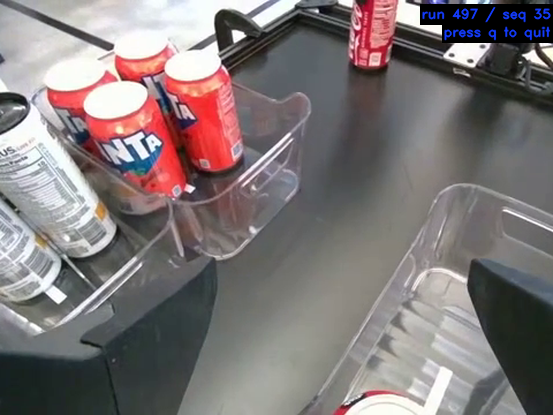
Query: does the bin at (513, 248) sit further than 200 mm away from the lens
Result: Yes.
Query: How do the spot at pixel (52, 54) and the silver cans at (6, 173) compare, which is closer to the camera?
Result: The silver cans at (6, 173).
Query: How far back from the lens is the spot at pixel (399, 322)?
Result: Approximately 328 mm.
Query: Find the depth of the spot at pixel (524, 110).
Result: Approximately 501 mm.
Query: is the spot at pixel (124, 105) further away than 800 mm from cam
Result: No.
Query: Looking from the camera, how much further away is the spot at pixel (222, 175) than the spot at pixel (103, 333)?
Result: Approximately 392 mm.
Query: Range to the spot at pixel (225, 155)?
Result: Approximately 436 mm.
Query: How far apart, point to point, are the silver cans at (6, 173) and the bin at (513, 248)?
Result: Approximately 403 mm.
